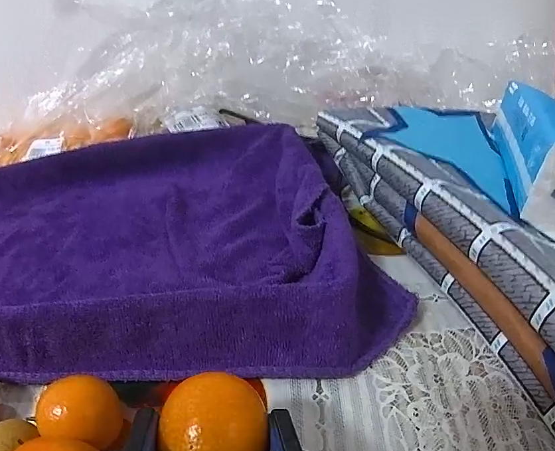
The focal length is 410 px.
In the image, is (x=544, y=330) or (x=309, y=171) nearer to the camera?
(x=544, y=330)

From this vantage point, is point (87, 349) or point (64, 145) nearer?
point (87, 349)

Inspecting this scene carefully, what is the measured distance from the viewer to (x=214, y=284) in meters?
0.203

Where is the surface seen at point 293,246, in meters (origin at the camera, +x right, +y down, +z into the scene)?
(0.009, 0.011, 0.215)

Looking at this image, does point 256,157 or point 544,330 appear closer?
point 544,330

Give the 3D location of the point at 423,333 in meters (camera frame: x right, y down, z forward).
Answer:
(0.070, 0.047, 0.180)

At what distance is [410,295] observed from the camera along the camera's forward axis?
19.0 centimetres

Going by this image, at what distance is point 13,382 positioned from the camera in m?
0.151

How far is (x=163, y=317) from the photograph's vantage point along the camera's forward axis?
149mm

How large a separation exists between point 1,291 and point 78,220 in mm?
83

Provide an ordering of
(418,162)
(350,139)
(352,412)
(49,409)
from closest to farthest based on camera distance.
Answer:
(49,409)
(352,412)
(418,162)
(350,139)

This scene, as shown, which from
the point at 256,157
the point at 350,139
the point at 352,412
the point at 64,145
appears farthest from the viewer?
the point at 64,145

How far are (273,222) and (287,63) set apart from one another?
230 millimetres

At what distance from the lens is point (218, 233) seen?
0.245 meters

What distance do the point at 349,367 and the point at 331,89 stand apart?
312 millimetres

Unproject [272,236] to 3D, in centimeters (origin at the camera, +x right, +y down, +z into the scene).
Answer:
(-0.3, 0.6, 24.0)

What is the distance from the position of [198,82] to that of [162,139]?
103mm

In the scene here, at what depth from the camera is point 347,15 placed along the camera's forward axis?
0.409 metres

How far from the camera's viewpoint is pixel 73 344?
0.148 metres

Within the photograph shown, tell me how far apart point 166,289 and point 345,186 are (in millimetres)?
164

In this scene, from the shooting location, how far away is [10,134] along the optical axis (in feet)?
1.335

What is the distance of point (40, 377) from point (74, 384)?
39 mm

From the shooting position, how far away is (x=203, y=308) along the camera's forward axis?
0.492ft
